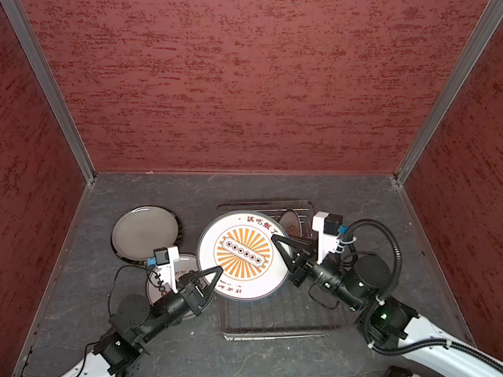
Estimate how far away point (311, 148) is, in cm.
119.6
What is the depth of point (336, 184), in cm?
122.9
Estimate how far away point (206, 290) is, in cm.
68.1
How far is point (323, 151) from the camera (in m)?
1.21
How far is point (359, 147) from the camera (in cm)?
119.2
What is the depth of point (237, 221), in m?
0.66
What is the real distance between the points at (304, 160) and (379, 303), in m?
0.79
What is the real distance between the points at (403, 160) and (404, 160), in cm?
0.7
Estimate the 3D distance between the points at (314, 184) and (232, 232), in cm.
65.0
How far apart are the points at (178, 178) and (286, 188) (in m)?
0.41
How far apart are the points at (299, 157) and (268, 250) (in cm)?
63.8
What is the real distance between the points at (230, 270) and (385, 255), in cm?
58.7
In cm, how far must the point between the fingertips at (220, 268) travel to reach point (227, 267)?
1.9
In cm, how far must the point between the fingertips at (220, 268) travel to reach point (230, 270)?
2.3
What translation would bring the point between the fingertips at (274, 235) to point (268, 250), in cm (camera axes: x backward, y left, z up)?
-0.9, 1.2, -3.1
